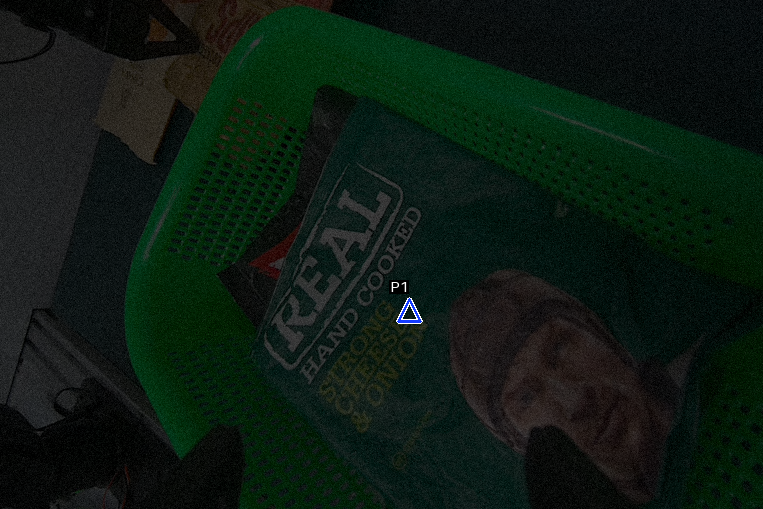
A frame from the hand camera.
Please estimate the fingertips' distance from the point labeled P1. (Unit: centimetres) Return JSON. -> {"result_cm": 13.8}
